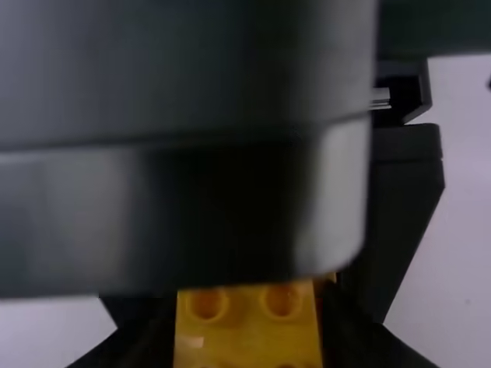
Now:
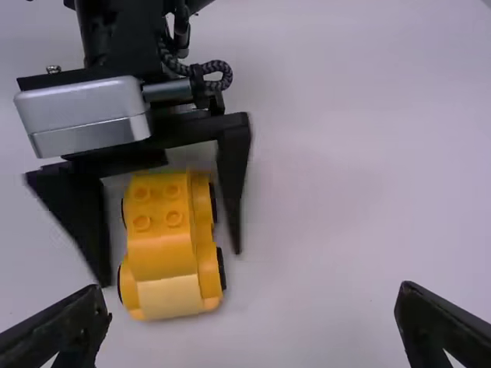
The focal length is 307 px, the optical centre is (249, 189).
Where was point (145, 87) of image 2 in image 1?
moved
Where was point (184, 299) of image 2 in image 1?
out of view
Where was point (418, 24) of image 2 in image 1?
out of view
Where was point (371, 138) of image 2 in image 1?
out of view
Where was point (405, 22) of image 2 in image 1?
out of view
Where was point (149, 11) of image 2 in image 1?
moved
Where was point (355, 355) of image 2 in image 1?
out of view
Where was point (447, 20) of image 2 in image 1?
out of view
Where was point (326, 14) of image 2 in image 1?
out of view
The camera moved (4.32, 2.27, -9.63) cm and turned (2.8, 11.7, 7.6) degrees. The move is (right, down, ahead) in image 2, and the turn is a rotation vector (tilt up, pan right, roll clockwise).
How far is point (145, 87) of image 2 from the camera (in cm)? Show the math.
In image 1: it moved, so can't triangulate
Depth by eye ≈ 12.4 cm
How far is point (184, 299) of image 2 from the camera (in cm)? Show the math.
In image 1: out of view, so can't triangulate
Depth by eye ≈ 16.6 cm
